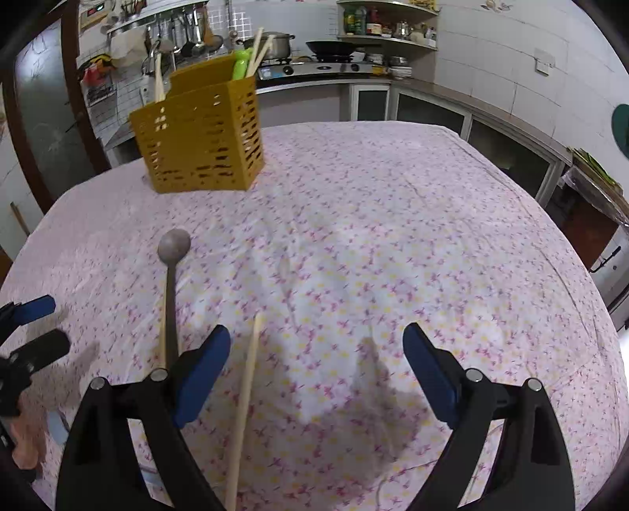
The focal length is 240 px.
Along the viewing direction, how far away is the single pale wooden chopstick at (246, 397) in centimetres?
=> Estimated at 12.2 cm.
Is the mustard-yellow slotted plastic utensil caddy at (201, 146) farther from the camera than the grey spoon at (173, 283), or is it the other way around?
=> the mustard-yellow slotted plastic utensil caddy
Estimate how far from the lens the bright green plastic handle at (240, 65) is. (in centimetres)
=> It's 20.8 cm away.
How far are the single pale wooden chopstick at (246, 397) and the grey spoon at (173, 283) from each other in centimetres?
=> I'd say 11.4 cm.
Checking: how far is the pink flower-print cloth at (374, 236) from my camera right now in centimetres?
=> Estimated at 20.8 cm.
